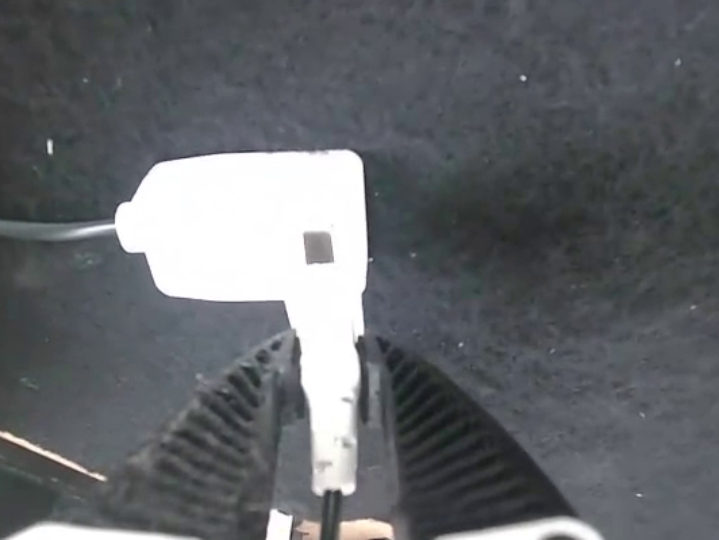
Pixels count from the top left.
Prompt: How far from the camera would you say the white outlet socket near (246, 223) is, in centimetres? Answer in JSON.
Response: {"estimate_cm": 12.5}

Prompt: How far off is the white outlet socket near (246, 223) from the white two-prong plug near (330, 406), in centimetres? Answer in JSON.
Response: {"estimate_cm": 4.0}

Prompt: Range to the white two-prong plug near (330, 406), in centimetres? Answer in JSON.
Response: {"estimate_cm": 12.2}

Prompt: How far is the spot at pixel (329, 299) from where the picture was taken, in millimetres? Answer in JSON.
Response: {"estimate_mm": 126}

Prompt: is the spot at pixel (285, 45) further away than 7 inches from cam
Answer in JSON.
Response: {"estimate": false}

